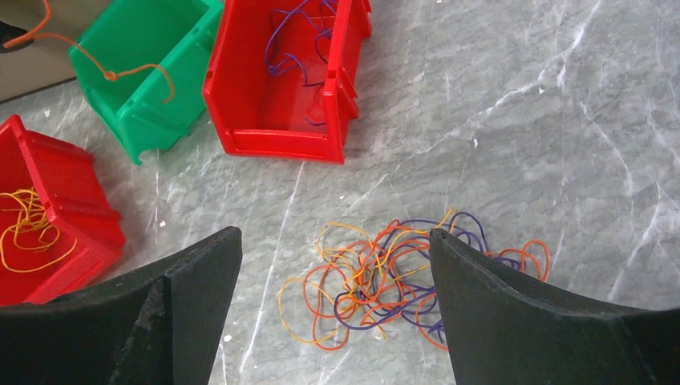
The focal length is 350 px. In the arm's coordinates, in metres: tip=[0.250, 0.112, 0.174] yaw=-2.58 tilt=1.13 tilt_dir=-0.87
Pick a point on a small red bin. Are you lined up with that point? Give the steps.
Small red bin: pixel (46, 164)
Where the gripper would land if lowered straight down: (394, 255)
Offset right in the picture ≈ -0.335 m
Offset up in the picture ≈ 0.091 m
Picture right, in the arm's axes = (cos(yaw), sin(yaw)) = (cos(-2.58), sin(-2.58)) = (-0.846, -0.533)
Picture up, in the arm's axes = (-sin(yaw), cos(yaw)) = (0.533, -0.846)
Move = offset right * picture right + offset up * picture up = -0.335 * (-0.846, -0.533) + 0.091 * (0.533, -0.846) = (0.332, 0.102) m
Goal = tip + move = (0.250, 0.112) + (0.332, 0.102) = (0.582, 0.214) m
Length of the move = sqrt(0.332^2 + 0.102^2) = 0.347 m
Lined up (within 0.02 m)? 0.347 >= 0.02, so no
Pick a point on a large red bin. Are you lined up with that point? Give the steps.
Large red bin: pixel (263, 106)
Where the gripper would land if lowered straight down: (394, 255)
Offset right in the picture ≈ -0.131 m
Offset up in the picture ≈ 0.157 m
Picture right, in the arm's axes = (cos(yaw), sin(yaw)) = (cos(-2.58), sin(-2.58)) = (-0.846, -0.533)
Picture up, in the arm's axes = (-sin(yaw), cos(yaw)) = (0.533, -0.846)
Move = offset right * picture right + offset up * picture up = -0.131 * (-0.846, -0.533) + 0.157 * (0.533, -0.846) = (0.195, -0.063) m
Goal = tip + move = (0.250, 0.112) + (0.195, -0.063) = (0.445, 0.049) m
Length of the move = sqrt(0.195^2 + (-0.063)^2) = 0.205 m
Lined up (within 0.02 m)? 0.205 >= 0.02, so no
